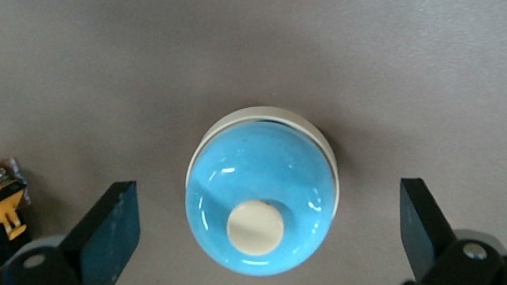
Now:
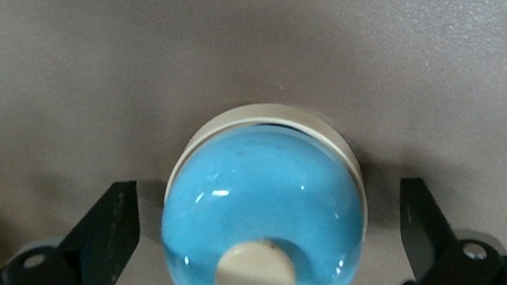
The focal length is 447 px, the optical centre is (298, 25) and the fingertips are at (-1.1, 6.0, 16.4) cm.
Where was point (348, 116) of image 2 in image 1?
[324, 114]
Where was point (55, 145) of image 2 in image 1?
[100, 139]
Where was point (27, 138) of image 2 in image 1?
[77, 134]
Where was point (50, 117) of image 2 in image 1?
[96, 116]
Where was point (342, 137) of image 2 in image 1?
[320, 131]
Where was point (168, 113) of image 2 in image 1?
[188, 112]
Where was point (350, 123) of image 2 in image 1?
[326, 121]
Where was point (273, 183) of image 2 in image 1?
[268, 162]
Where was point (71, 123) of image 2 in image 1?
[113, 120]
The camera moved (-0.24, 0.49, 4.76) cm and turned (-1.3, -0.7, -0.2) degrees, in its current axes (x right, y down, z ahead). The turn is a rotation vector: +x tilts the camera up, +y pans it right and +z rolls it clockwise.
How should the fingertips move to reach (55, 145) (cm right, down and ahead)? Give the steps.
Same point in image 1: (100, 139)
Lens distortion: small
With the camera's turn undone = (100, 139) rotated by (1.3, 0.7, 0.2) degrees = (107, 127)
Disparity in x = 107 − 55 = 52 px
Pixels from centre = 107 − 298 = -191 px
Depth = (focal length × move right − pixels from centre × move ahead) / disparity = (447 × (-0.24) − (-191) × 4.76) / 52 = (-107.28 − (-909.16)) / 52 = 801.88 / 52 = 15.4 cm
Right of the camera = (x − centre x) × depth / focal length = (55 − 298) × 15.4 / 447 = -8.4 cm
Down from the camera = (y − centre y) × depth / focal length = (145 − 25) × 15.4 / 447 = 4.1 cm
Offset = (right, down, depth) − fingertips = (-8.4, 4.1, 15.4) − (-1.1, 6.0, 16.4) = (-7.3, -1.9, -1.0) cm
Between the fingers? no
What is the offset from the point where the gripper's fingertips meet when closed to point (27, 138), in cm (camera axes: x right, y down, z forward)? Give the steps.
Same point in image 1: (77, 134)
Lens distortion: small
With the camera's turn undone = (77, 134) rotated by (1.3, 0.7, 0.2) degrees = (85, 122)
Disparity in x = 85 − 27 = 58 px
Pixels from centre = 85 − 298 = -213 px
Depth = (focal length × move right − pixels from centre × move ahead) / disparity = (447 × (-0.24) − (-213) × 4.76) / 58 = (-107.28 − (-1013.88)) / 58 = 906.6 / 58 = 15.6 cm
Right of the camera ≈ -9.6 cm
Down from the camera ≈ 4.0 cm
Offset = (right, down, depth) − fingertips = (-9.6, 4.0, 15.6) − (-1.1, 6.0, 16.4) = (-8.5, -2.0, -0.8) cm
Between the fingers? no
